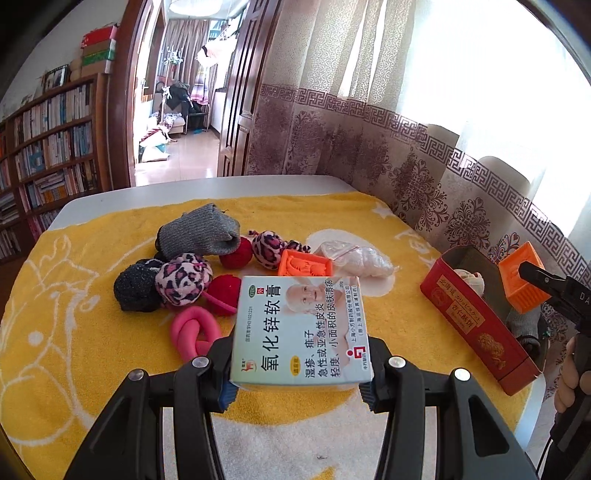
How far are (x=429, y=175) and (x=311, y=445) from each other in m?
0.59

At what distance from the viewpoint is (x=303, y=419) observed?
0.495 feet

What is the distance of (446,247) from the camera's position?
0.47 m

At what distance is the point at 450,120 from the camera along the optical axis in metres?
0.37

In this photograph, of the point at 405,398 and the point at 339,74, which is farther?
the point at 339,74

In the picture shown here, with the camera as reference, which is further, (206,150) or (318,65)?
(206,150)

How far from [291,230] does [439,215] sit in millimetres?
311

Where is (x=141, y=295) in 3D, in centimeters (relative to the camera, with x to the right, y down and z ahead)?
(-14.7, 3.3, 17.3)

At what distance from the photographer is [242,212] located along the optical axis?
1.265 feet

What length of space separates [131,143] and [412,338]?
193.9 centimetres

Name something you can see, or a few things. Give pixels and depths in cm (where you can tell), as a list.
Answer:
- pink knotted rope [194,332]
- grey glove [198,231]: 21.8 cm
- dark ball [135,288]: 17.0 cm
- white medicine box [301,329]: 8.0 cm
- red container [477,325]: 22.4 cm
- yellow towel [74,332]

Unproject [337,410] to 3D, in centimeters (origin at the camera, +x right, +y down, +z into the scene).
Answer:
(3.2, 12.8, 16.1)

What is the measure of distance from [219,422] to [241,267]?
17.9 centimetres

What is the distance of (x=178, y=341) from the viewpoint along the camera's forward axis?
16.3 centimetres

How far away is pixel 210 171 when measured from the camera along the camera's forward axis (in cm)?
228.7

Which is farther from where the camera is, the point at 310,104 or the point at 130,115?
the point at 130,115

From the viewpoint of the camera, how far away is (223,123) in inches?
52.71

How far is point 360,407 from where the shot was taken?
0.542 feet
